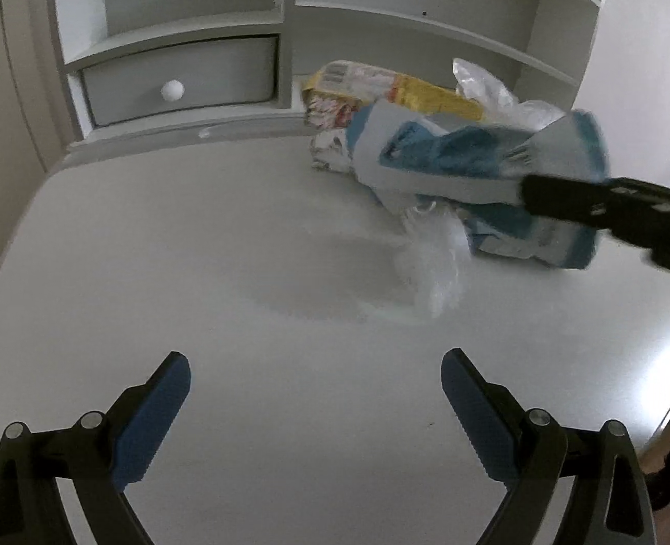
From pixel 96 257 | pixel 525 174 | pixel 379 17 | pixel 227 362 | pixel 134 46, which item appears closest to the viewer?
pixel 525 174

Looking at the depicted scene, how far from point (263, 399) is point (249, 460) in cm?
3.1

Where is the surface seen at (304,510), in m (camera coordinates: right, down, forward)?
(-0.011, 0.105, 0.110)

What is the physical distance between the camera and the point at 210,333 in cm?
15.6

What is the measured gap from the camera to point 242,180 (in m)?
0.235

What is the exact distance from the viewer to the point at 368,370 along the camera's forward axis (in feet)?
0.514

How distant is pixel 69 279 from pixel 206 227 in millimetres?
107

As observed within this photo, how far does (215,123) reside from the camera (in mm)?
291

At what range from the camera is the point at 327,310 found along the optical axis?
0.175 m

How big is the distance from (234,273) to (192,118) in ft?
0.724

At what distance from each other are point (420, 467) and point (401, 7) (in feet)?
1.800

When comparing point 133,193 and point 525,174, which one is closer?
point 525,174

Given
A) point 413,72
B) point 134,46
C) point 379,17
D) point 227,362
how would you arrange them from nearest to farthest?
point 227,362
point 134,46
point 379,17
point 413,72

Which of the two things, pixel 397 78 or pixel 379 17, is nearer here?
pixel 397 78

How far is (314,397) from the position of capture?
145 millimetres

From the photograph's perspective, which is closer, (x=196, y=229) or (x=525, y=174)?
(x=525, y=174)

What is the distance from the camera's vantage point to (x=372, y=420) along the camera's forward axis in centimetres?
14.1

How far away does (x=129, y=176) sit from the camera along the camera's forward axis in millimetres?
226

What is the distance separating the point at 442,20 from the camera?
375mm

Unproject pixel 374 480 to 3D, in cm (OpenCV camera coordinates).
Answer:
(2.0, 9.6, 12.3)

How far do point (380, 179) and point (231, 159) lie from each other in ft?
0.494

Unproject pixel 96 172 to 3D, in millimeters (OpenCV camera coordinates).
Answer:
(-224, -94, 226)

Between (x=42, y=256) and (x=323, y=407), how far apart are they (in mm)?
229
